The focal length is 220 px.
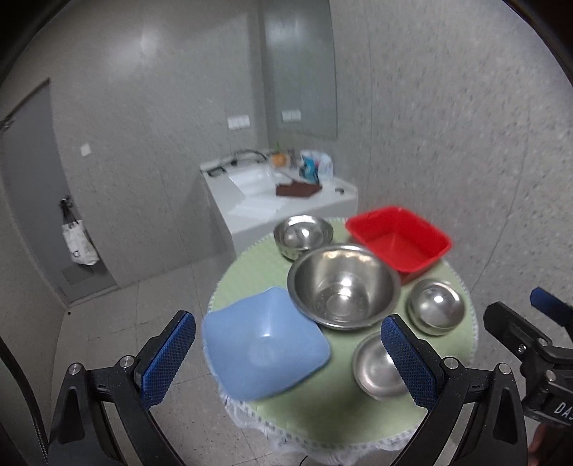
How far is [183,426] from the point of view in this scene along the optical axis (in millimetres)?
839

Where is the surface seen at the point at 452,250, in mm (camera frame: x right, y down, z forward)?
(526, 1, 561)

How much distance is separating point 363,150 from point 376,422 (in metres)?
0.870

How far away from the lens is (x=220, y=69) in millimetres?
1104

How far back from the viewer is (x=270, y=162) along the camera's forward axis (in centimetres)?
146.0

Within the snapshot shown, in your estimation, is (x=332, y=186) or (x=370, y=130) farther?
(x=332, y=186)

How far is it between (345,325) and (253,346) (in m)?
0.157

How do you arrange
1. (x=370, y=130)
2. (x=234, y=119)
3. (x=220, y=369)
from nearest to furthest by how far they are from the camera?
(x=220, y=369) → (x=370, y=130) → (x=234, y=119)

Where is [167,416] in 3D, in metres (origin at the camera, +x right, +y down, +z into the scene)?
(-0.694, 0.961, 0.865)

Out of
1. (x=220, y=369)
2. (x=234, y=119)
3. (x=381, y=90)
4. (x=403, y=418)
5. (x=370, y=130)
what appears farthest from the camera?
(x=234, y=119)

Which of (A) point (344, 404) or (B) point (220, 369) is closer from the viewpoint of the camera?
(A) point (344, 404)

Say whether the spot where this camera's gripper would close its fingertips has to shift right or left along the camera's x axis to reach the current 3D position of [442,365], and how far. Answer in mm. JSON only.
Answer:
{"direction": "right", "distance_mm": 64}

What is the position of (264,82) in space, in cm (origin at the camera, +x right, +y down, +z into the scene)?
(-16.5, -123.0, 127.3)

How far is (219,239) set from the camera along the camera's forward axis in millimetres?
1866

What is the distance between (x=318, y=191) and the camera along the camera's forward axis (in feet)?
3.310

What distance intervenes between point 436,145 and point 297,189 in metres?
0.686

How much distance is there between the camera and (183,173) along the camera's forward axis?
142.9 cm

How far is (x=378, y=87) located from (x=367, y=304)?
713 mm

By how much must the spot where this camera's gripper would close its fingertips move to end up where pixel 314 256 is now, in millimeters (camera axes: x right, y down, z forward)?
(59, -22, 347)

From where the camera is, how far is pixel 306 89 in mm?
919

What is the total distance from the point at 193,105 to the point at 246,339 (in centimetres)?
152.4

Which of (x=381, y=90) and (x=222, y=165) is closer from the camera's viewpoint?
(x=381, y=90)

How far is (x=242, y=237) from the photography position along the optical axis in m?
0.806

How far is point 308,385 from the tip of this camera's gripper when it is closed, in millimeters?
245

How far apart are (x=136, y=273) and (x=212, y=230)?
81.6cm

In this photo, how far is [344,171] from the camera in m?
0.945

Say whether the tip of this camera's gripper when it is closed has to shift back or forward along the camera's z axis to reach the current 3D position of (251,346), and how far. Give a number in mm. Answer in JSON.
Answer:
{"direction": "forward", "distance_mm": 218}
